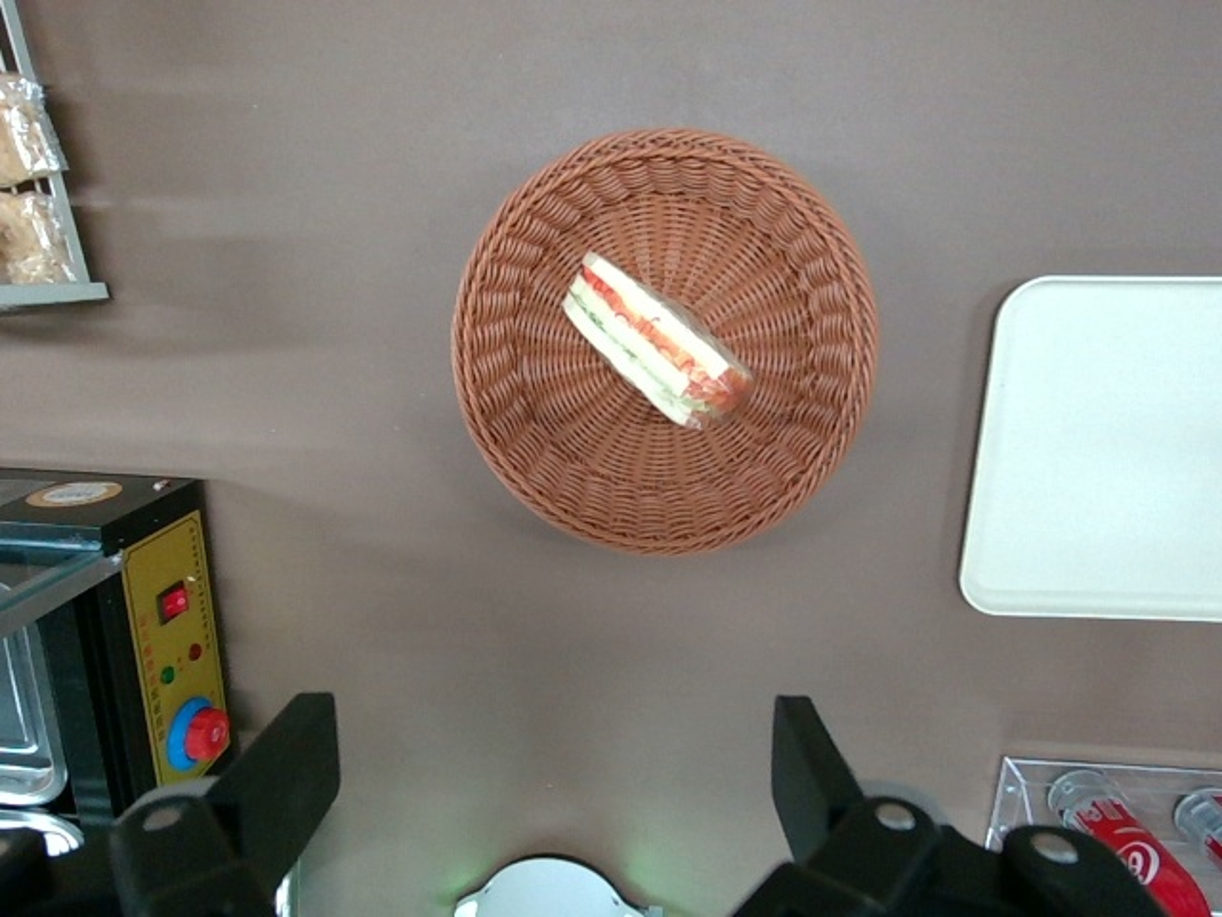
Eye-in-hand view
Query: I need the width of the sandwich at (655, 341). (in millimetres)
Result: Roughly 57 millimetres.
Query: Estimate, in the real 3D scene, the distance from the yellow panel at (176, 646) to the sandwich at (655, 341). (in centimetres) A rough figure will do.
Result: Roughly 47 centimetres.
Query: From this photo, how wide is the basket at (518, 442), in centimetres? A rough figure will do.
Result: Roughly 29 centimetres.
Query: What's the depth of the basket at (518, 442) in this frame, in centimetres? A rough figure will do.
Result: Roughly 56 centimetres.
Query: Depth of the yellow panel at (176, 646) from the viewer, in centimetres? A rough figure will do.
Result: Roughly 60 centimetres.
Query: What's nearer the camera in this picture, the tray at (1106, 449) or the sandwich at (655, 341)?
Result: The sandwich.
